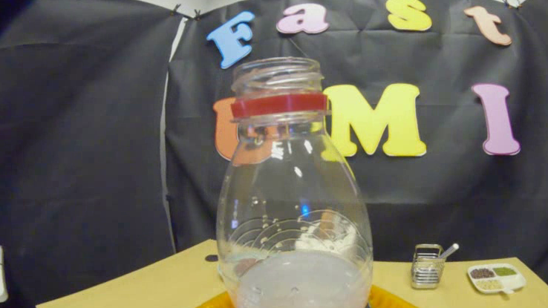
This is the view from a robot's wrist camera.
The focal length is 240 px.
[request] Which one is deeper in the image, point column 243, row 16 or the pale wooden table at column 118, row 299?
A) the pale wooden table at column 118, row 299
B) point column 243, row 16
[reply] B) point column 243, row 16
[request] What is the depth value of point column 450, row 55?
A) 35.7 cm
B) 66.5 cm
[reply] B) 66.5 cm
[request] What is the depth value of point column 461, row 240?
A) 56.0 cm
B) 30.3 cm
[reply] A) 56.0 cm
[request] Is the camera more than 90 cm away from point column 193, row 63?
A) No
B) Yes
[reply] B) Yes
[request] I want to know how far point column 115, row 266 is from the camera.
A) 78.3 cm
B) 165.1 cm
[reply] A) 78.3 cm
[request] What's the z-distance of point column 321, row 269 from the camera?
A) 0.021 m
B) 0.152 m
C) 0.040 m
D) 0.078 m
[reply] D) 0.078 m
